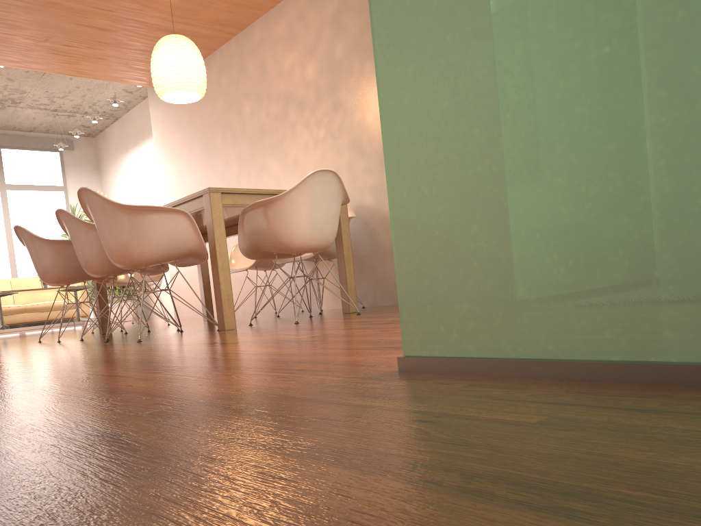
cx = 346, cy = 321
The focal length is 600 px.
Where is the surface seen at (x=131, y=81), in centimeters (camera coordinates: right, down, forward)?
(-247, -277, 696)

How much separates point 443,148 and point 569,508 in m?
0.75

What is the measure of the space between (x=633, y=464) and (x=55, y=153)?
1189cm

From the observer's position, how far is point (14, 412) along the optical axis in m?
1.15

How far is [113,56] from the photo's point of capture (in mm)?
6237

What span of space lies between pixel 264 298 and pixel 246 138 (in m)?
1.63

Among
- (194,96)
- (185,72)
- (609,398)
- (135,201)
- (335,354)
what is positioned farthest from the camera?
(135,201)

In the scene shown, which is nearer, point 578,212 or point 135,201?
point 578,212

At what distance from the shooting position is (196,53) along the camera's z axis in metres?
4.56

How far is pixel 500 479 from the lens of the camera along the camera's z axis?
496mm

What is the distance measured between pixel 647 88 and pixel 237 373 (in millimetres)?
981

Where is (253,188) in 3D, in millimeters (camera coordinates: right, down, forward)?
(-936, -1353, 6119)

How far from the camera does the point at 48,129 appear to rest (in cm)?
1037

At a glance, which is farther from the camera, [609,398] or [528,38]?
[528,38]

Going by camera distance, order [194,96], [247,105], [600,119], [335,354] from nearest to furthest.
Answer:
[600,119] → [335,354] → [194,96] → [247,105]

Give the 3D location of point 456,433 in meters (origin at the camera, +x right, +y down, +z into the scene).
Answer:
(0.12, 0.12, 0.66)

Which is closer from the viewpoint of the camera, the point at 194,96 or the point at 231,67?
the point at 194,96

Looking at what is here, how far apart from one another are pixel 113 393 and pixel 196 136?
615cm

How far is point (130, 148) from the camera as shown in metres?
9.98

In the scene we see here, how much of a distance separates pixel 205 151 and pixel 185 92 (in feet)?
6.28

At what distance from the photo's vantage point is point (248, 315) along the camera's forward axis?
6115 millimetres

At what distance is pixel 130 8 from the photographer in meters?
5.28

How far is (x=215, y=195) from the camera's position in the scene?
3411 millimetres
